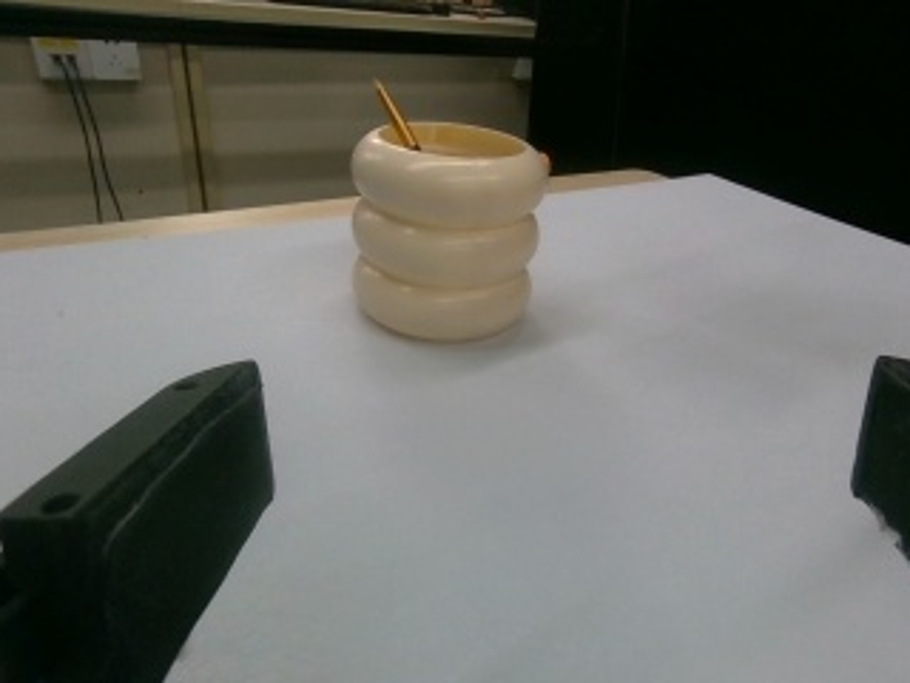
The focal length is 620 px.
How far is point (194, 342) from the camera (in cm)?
30.9
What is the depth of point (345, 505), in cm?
22.8
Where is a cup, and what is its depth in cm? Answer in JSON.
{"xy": [453, 192], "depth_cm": 28.8}
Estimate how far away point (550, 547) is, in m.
0.221
